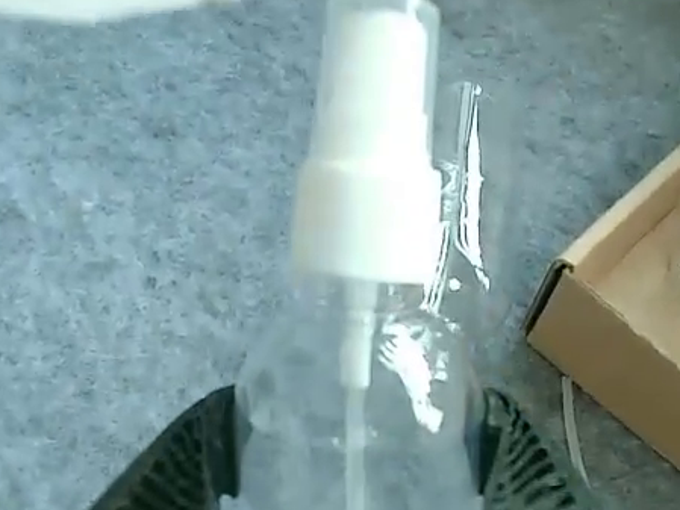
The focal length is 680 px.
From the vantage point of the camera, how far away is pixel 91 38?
30.4 centimetres

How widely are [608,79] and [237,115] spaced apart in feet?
0.560

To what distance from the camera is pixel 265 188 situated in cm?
25.8

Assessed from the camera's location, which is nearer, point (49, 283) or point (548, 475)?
point (548, 475)

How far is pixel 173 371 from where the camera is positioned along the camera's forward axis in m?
0.209

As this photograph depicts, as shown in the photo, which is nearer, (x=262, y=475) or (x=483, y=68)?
(x=262, y=475)

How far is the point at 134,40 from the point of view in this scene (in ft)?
1.002

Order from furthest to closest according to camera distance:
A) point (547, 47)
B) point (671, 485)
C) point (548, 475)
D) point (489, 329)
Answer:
point (547, 47), point (489, 329), point (671, 485), point (548, 475)

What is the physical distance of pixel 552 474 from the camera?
0.318ft

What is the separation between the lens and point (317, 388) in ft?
0.359

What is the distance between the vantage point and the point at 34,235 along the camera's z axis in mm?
237

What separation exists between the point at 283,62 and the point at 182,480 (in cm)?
23.5

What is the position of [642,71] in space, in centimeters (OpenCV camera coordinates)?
(14.3, -8.7, 31.9)

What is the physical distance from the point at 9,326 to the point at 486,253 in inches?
6.24

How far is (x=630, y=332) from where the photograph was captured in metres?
0.181

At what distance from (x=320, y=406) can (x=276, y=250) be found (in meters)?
0.134

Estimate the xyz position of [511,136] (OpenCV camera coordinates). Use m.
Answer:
(0.072, -0.050, 0.284)

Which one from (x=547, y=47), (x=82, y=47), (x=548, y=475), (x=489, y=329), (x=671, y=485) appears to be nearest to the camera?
(x=548, y=475)

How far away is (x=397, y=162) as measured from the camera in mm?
103

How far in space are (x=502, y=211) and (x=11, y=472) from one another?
182 mm

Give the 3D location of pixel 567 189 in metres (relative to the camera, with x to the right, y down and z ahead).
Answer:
(0.090, -0.026, 0.268)

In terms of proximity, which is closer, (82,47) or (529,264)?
(529,264)

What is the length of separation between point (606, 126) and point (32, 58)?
0.799 ft
